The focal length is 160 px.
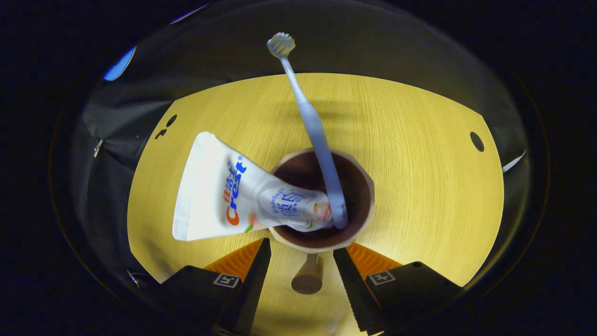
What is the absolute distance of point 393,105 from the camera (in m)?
0.211

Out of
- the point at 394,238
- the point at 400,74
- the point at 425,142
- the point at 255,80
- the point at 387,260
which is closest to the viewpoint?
the point at 387,260

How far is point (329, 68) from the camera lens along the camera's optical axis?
0.253m

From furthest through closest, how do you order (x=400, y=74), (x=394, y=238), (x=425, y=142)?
(x=400, y=74) > (x=425, y=142) > (x=394, y=238)

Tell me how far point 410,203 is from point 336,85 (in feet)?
0.850

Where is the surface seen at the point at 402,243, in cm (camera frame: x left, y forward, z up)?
(-12.7, 13.3, -10.3)

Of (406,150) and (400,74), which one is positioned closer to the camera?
(406,150)

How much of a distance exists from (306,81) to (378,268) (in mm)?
343

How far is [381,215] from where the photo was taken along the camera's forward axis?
155mm

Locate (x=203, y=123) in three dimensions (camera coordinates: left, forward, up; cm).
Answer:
(21.5, 28.7, 11.6)

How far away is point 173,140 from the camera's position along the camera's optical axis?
0.298 metres

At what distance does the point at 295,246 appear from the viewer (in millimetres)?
75

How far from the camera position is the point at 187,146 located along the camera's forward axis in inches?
10.64

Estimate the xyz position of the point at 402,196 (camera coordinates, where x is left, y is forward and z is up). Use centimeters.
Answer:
(-12.9, 15.6, -3.9)

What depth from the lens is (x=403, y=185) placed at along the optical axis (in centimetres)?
16.1

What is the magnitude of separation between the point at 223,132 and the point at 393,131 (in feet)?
0.947

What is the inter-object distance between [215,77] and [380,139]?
0.425 m

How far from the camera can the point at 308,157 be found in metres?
0.101

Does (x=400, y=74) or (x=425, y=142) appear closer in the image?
(x=425, y=142)

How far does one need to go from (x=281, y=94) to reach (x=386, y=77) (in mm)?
229

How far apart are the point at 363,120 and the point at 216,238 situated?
0.982ft

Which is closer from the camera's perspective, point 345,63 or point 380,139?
point 380,139

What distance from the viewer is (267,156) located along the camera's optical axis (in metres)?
0.215
